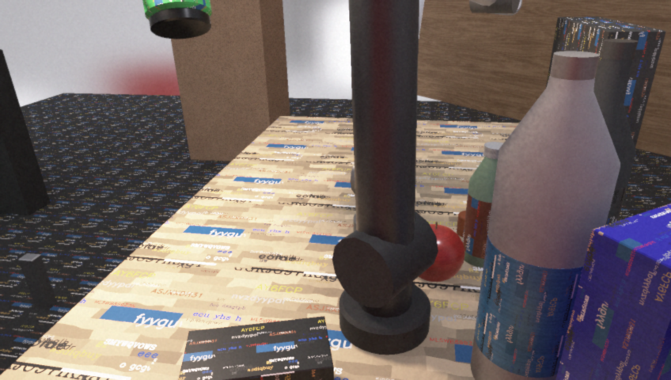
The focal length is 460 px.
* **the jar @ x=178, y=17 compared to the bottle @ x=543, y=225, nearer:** The bottle.
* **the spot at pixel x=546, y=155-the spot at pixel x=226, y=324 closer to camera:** The spot at pixel x=546, y=155.
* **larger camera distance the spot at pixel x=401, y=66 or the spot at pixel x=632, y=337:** The spot at pixel x=401, y=66.
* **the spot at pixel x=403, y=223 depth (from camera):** 44.7 centimetres.
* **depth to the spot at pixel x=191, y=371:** 37.9 centimetres.
